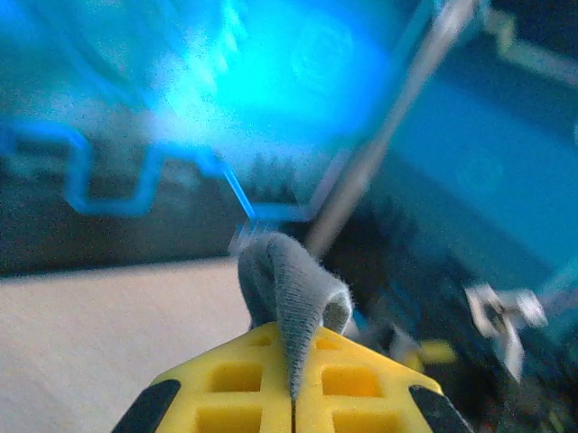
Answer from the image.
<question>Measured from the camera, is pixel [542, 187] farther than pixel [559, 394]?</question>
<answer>yes</answer>
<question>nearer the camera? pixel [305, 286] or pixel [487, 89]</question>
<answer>pixel [305, 286]</answer>
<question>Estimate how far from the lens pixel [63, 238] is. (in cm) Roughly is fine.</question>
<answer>63 cm</answer>
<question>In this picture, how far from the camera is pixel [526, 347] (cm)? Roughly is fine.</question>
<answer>68 cm</answer>
